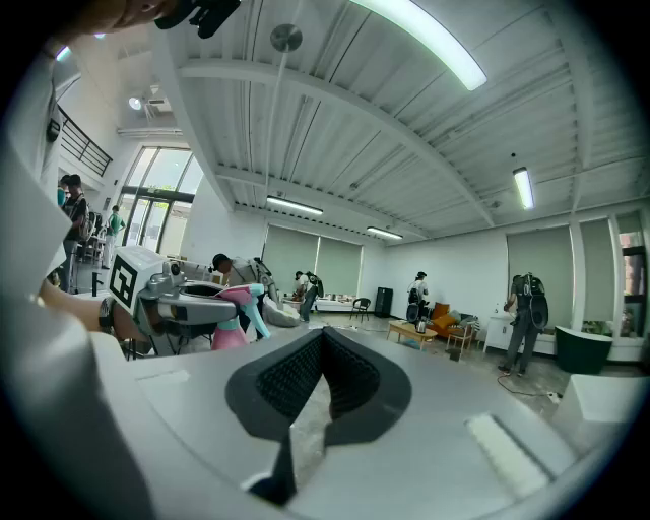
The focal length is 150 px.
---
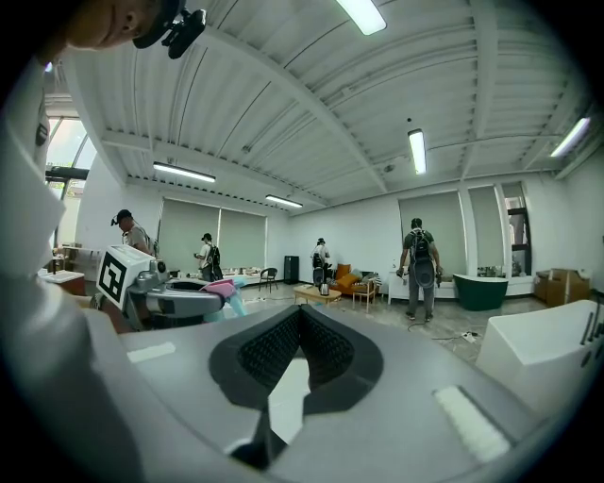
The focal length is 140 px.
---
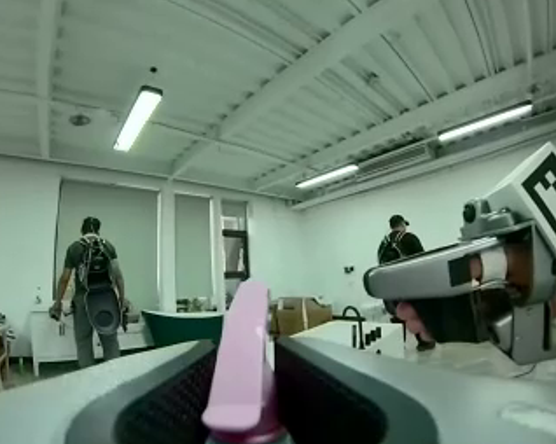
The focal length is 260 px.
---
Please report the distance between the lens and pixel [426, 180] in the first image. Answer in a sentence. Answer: That's 7.0 feet.
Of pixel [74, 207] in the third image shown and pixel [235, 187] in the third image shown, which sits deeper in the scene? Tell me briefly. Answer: pixel [235, 187] in the third image shown
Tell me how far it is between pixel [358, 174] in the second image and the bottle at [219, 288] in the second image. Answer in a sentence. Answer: The distance is about 11.4 feet.
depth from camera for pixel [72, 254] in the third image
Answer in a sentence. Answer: I'd estimate 6.8 feet.
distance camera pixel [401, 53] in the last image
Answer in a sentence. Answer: The camera is 7.1 feet from pixel [401, 53] in the last image.
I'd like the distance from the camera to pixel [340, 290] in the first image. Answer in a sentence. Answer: The depth is 18.0 feet.
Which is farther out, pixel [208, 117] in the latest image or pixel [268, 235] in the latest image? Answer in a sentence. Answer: Pixel [268, 235] in the latest image is the farther one.
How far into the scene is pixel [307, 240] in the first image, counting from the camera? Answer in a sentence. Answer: It's 16.9 feet away.
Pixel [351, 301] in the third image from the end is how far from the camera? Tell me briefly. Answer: Looks like 18.2 feet.
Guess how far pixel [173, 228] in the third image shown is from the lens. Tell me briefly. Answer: Somewhere near 13.9 feet.
